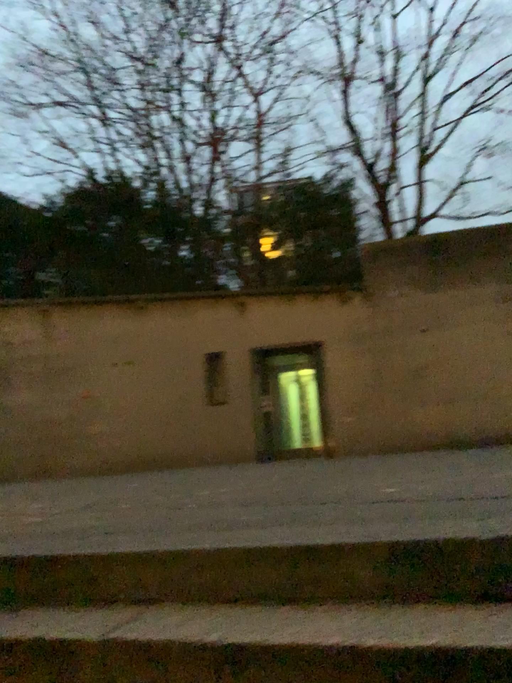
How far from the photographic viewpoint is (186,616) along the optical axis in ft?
5.08

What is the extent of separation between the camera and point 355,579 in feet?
5.24

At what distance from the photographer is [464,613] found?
53.2 inches

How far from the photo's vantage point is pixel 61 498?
4.41 meters

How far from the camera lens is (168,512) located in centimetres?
349

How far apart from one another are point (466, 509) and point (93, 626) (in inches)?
45.2

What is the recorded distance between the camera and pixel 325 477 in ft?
14.2

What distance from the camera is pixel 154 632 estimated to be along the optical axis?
1510 millimetres

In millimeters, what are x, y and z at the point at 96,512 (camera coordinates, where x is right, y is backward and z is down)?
(-1094, -3926, 1226)

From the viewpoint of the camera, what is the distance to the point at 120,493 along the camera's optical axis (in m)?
4.53

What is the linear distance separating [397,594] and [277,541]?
387 millimetres

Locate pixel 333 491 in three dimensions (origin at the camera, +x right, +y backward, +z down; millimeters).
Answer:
(551, -4004, 1100)

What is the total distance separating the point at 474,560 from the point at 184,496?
9.24 ft

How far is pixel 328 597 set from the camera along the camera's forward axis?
1.61 m

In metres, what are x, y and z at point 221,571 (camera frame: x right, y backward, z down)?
(-0.10, -1.75, 0.73)
